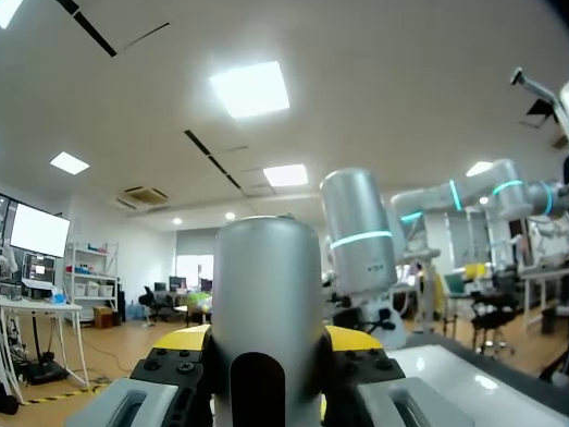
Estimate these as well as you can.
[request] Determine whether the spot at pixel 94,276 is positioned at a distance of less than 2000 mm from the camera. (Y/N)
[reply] N
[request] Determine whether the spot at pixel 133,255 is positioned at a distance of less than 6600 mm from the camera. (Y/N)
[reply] Y
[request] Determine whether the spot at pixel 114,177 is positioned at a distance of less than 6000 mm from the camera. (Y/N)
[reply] Y
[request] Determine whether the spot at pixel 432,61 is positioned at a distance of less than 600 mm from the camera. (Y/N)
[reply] N
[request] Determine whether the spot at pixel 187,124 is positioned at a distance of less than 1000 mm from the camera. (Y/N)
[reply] N
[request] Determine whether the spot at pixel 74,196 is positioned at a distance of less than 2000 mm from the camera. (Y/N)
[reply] N
